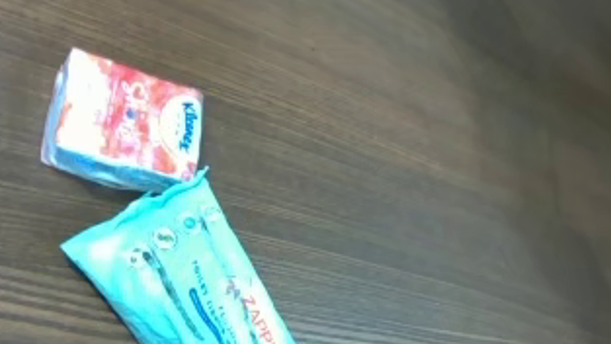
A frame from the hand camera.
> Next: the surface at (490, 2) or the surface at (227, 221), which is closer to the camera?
The surface at (227, 221)
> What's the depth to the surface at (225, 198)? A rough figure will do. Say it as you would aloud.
Fourteen inches
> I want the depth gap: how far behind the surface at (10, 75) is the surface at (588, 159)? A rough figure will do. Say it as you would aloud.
Fourteen inches
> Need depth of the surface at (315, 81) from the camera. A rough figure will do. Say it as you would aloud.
Seventeen inches
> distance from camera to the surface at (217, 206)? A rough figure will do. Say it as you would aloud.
Thirteen inches
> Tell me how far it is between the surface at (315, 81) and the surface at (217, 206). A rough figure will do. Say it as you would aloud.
Six inches
